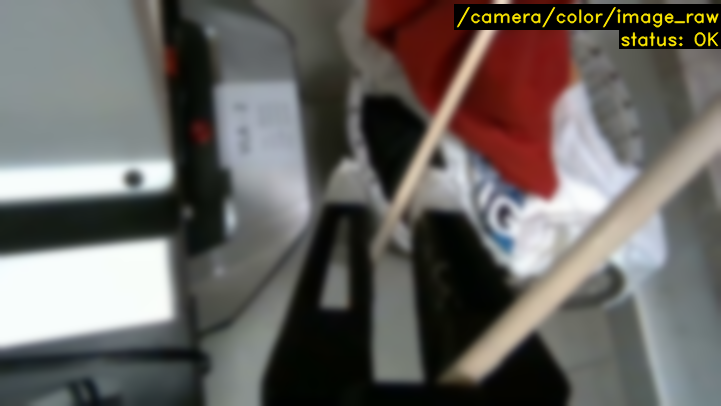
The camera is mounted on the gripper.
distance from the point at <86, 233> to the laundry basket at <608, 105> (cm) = 60.1
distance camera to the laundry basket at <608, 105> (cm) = 56.5
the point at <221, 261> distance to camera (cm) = 49.0
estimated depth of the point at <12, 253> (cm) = 25.0
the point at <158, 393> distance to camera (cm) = 26.4
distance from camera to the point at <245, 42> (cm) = 52.4
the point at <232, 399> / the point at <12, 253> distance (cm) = 53.2
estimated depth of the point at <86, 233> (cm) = 26.4
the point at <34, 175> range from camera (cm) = 25.5
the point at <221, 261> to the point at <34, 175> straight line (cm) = 25.3
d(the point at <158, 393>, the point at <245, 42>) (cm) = 41.2
